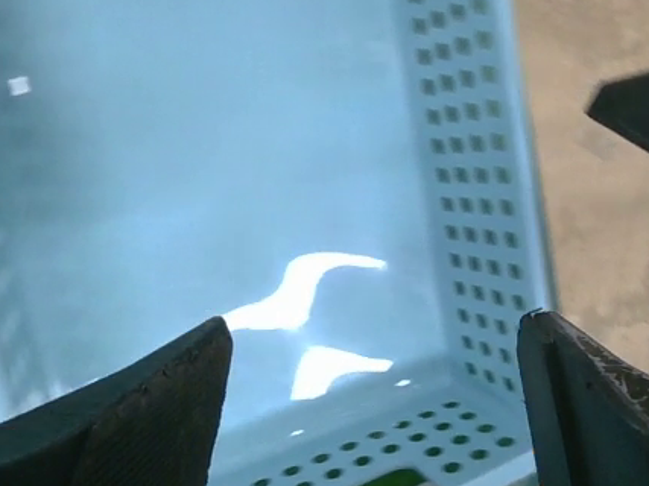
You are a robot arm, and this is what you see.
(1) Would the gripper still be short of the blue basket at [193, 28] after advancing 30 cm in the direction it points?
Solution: No
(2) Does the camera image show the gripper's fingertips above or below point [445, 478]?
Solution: The gripper's fingertips appear above point [445, 478] in the camera image.
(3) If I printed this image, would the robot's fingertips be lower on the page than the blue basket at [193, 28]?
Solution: Yes.
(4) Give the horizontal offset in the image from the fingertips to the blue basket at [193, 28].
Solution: Roughly 9.4 cm left for the blue basket at [193, 28].
